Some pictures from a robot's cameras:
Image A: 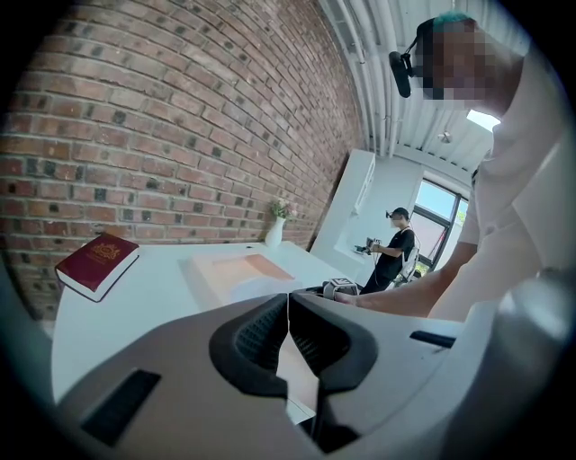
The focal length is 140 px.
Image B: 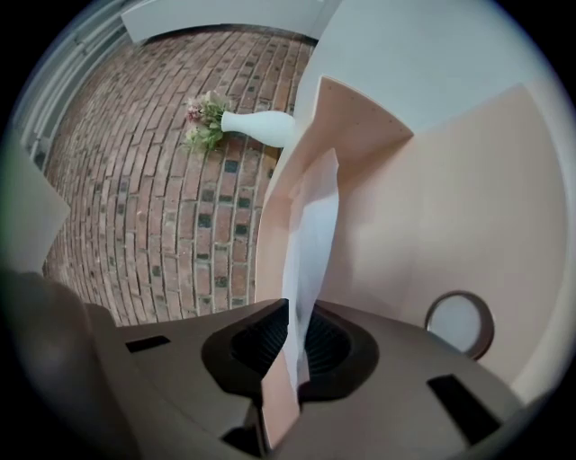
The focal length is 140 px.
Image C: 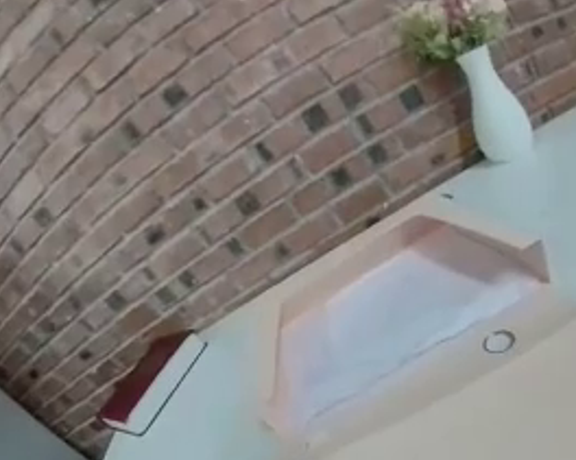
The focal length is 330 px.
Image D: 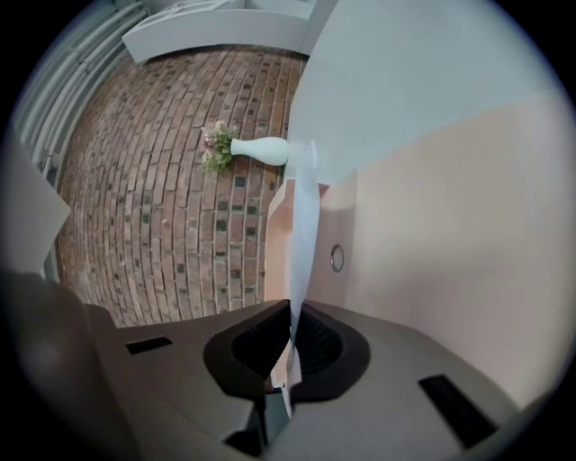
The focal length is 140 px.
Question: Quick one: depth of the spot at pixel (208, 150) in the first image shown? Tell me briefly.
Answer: The camera is 45.0 cm from the spot at pixel (208, 150) in the first image shown.

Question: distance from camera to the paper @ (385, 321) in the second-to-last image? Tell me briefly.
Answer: Depth: 40.1 cm.

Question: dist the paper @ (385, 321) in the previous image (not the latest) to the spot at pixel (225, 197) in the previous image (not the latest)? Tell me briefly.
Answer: ~40.6 cm

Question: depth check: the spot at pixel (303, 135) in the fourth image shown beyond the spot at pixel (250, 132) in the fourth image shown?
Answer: No.

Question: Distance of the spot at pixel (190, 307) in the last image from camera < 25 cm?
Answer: No.

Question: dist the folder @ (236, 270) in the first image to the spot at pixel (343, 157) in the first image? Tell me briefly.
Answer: Around 170.3 cm, point to point.

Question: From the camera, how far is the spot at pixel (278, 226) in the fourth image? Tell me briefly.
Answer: Approximately 36.7 cm.

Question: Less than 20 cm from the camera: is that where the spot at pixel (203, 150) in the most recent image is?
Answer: No.

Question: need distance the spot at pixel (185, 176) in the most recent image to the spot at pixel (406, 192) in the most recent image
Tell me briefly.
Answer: Estimated: 70.0 cm.

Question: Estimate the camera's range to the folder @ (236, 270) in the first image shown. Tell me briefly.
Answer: Estimated at 52.2 cm.

